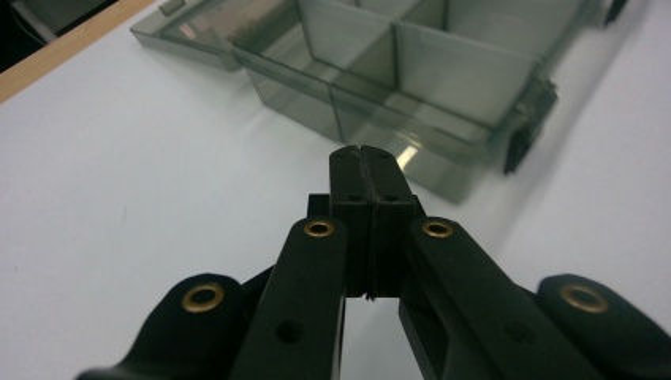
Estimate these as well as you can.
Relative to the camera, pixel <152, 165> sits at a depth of 18.9 centimeters.
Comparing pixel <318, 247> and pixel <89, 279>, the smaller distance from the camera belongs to pixel <318, 247>.
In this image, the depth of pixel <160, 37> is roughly 26.2 centimeters.
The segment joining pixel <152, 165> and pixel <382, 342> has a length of 15.1 centimeters.
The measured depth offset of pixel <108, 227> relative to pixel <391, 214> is 8.9 centimeters.
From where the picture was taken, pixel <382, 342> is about 12.0 centimeters away.
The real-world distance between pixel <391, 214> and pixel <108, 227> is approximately 15.5 centimeters.
